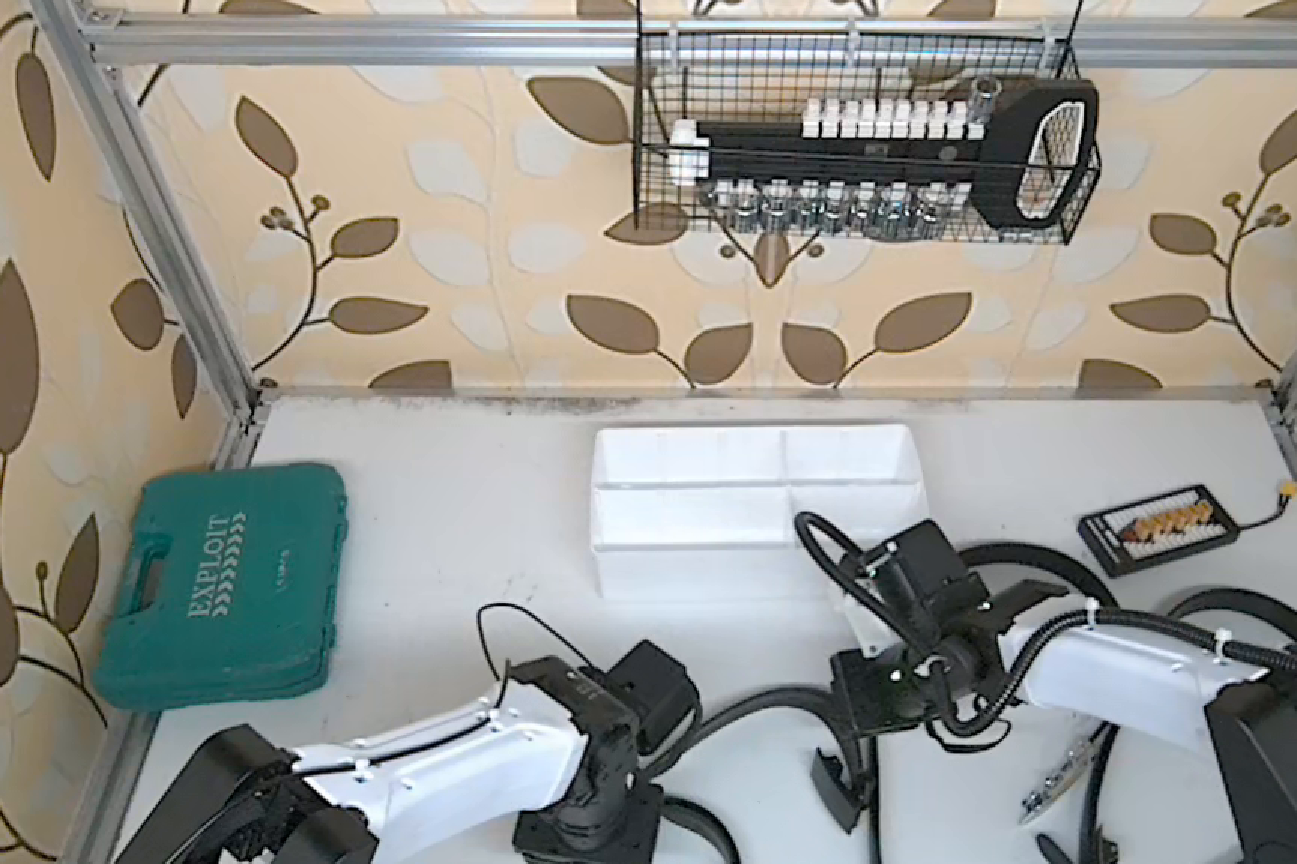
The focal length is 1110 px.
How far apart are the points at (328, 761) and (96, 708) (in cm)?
62.9
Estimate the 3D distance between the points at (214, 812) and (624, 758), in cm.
26.0
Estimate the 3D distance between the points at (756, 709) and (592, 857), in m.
0.24
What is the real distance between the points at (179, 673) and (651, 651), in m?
0.46
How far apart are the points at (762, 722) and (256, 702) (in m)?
0.45
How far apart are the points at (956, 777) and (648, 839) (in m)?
0.29
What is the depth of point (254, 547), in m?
1.03
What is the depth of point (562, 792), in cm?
64.0
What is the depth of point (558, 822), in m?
0.75
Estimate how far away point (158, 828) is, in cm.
47.9
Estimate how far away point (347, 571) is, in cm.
108.9
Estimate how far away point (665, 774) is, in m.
0.92
